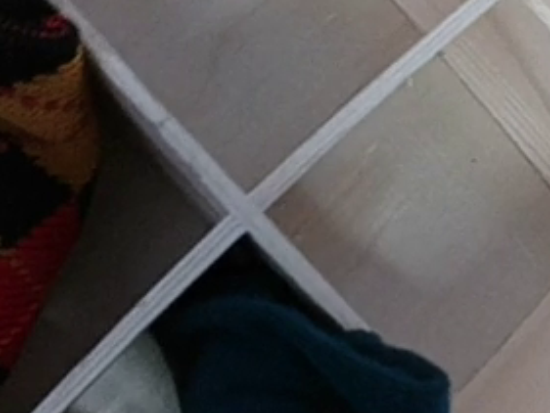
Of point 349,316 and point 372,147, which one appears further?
point 372,147

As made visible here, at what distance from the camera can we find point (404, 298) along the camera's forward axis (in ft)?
0.551

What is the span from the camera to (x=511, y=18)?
0.144m

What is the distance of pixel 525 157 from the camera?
0.576 feet

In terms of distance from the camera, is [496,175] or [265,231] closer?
[265,231]

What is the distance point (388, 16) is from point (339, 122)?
5.7 cm

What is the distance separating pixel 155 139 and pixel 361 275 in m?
0.070

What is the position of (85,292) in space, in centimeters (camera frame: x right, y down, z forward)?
(-4.6, 2.0, 15.8)

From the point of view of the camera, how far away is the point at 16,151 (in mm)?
115

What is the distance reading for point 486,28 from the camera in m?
0.153

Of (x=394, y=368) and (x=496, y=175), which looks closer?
(x=394, y=368)

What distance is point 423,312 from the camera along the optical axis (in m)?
0.169

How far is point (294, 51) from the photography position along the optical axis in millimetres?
170

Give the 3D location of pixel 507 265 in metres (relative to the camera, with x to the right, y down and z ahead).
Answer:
(0.063, 0.016, 0.173)

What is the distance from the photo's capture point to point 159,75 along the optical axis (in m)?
0.165

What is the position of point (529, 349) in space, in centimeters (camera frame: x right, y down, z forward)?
(6.4, 3.6, 15.8)

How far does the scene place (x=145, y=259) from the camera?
160 mm

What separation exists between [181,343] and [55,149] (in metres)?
0.042

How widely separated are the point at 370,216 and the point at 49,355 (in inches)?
3.42

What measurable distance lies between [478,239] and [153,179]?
8.5 centimetres
